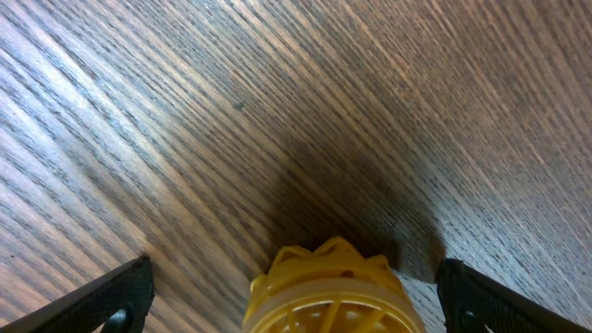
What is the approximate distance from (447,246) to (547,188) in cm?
3.4

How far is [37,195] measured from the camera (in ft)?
0.29

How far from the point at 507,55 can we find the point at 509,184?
0.04 m

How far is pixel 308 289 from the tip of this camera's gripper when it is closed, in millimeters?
21

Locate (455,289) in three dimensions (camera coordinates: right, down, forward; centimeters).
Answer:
(4.6, 3.5, 8.6)

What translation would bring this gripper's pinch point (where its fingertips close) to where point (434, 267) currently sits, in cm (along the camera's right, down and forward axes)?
(4.6, -0.1, 0.3)

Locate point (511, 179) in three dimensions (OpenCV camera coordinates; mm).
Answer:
(63, 4, 88)

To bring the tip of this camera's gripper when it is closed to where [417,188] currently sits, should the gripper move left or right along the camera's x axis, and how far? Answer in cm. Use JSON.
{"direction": "right", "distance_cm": 3.7}

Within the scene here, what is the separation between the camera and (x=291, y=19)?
0.239ft

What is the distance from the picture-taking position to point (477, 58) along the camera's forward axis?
7.6 cm

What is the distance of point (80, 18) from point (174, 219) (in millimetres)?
57

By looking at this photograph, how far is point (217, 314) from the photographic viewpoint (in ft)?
0.34

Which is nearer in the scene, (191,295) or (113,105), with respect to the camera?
(113,105)

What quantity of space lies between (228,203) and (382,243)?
0.162ft

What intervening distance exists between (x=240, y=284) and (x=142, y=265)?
0.03 meters

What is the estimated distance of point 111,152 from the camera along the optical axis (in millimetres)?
83

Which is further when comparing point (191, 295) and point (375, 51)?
point (191, 295)

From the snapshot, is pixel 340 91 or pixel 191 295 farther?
pixel 191 295

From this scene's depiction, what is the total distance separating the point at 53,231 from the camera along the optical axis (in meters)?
0.09

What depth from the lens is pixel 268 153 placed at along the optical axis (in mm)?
84

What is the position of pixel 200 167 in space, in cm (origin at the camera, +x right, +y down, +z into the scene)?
(-2.7, 0.0, 8.5)

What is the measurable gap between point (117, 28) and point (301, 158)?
0.06 m

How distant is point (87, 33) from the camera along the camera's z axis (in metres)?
0.07

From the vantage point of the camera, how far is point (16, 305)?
10.2cm
